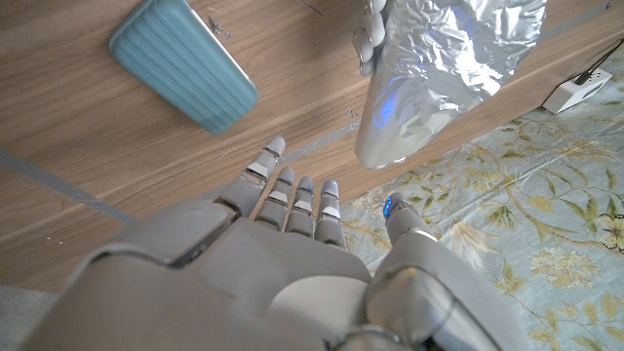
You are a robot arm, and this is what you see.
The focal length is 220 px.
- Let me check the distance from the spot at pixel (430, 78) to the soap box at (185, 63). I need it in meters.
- 0.222 m
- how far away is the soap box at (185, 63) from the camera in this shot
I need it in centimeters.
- 20.2 cm
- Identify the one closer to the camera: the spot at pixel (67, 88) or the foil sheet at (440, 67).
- the foil sheet at (440, 67)
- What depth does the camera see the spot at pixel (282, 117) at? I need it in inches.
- 13.5 in
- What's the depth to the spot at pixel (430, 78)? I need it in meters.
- 0.187 m
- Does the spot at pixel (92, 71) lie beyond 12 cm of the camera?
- yes
